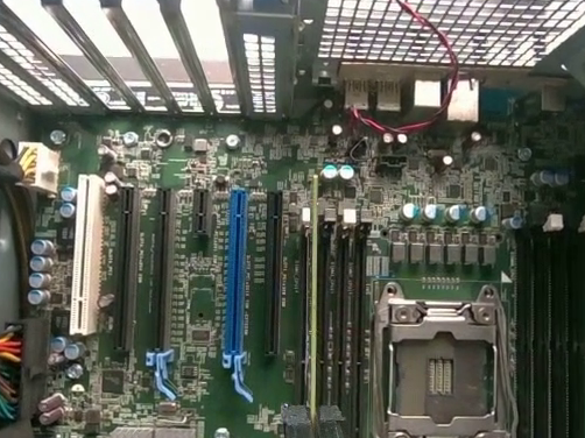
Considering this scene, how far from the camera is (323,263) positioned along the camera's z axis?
0.846 feet

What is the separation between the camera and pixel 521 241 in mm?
262

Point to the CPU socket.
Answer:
(437, 366)

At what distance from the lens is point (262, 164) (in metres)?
0.266

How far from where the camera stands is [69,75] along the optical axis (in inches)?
8.57

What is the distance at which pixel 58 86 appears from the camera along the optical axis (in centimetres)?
23.0

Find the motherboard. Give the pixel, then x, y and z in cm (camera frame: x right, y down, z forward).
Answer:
[209,312], at (-4.7, 5.3, 25.4)

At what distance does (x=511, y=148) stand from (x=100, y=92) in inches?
9.11

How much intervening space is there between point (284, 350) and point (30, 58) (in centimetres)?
18.7

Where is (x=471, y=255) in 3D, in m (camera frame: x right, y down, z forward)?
(0.100, 0.021, 0.257)

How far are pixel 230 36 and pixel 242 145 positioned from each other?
0.313 feet

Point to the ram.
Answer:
(315, 302)

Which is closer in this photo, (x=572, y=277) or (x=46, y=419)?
(x=46, y=419)

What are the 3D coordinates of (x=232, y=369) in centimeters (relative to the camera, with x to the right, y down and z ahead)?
(-3.3, 8.4, 24.9)

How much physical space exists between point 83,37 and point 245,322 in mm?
157

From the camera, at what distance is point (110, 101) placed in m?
0.252

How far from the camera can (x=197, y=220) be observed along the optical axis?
0.251 meters

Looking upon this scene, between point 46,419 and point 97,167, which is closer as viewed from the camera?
point 46,419

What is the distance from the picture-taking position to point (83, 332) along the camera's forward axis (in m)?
0.236
